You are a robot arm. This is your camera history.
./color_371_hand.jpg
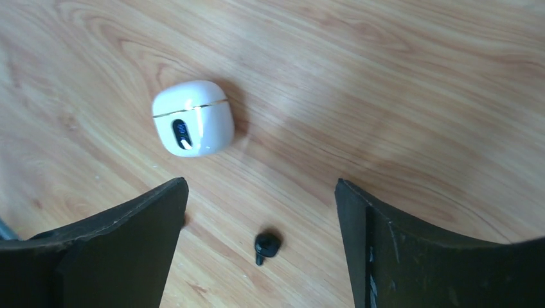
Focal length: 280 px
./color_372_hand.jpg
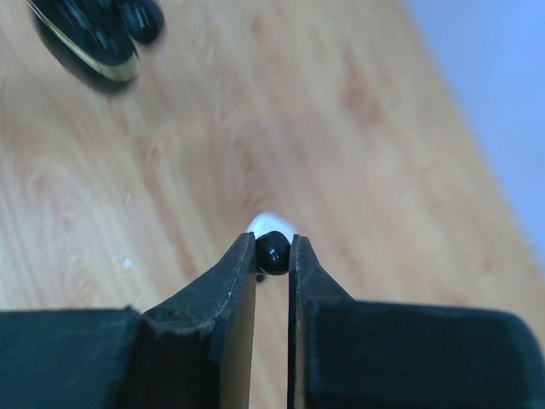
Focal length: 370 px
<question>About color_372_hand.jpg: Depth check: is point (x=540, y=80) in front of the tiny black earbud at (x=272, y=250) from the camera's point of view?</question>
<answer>no</answer>
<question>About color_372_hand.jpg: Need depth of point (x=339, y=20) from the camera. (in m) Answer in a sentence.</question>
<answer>Point (x=339, y=20) sits about 0.513 meters away.</answer>
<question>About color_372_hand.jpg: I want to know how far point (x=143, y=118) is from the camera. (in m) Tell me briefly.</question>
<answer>Approximately 0.420 meters.</answer>
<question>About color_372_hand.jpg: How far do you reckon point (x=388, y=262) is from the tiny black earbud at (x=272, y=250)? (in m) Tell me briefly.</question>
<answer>Approximately 0.347 meters.</answer>
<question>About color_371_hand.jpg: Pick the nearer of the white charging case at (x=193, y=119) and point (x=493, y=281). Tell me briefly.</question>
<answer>point (x=493, y=281)</answer>
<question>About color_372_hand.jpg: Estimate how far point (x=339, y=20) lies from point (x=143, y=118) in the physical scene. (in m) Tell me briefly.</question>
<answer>About 0.308 meters, straight-line.</answer>
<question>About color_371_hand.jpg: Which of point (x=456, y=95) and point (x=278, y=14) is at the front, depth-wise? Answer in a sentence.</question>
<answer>Point (x=456, y=95) is closer.</answer>
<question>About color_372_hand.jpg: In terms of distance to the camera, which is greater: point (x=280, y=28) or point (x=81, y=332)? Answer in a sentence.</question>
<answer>Point (x=280, y=28) is further.</answer>
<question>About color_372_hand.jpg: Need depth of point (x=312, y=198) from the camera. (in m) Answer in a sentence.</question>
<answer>It's 0.443 meters away.</answer>
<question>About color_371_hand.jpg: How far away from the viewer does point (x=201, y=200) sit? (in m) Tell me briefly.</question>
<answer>About 0.208 meters from the camera.</answer>
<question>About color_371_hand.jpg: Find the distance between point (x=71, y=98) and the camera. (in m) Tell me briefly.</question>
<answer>Approximately 0.246 meters.</answer>
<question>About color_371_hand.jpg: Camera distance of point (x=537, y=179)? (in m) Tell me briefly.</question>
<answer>Looks like 0.111 meters.</answer>
